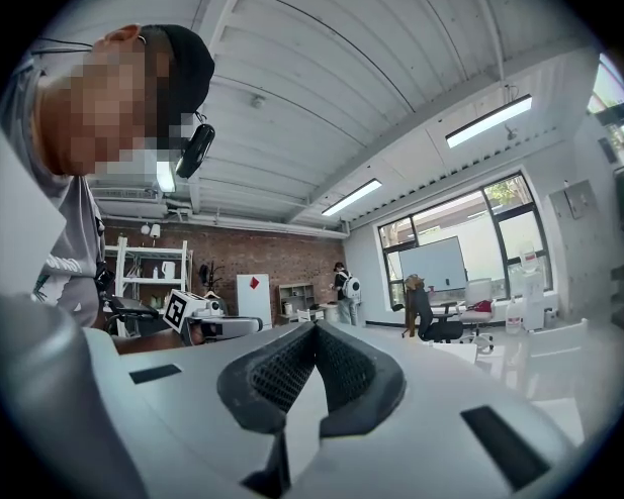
How far does the camera sit from pixel <412, 155>? 5.8 feet
How far does the camera sit from pixel <291, 247>? 11.8 feet
How far does the camera sit from pixel <400, 283>? 11.2 feet
How far does the camera sit from pixel <365, 290>? 12.7 feet
How far does the camera sit from pixel <230, 156>? 5.2 feet
How far does the camera sit from pixel <320, 108>? 3.8 feet
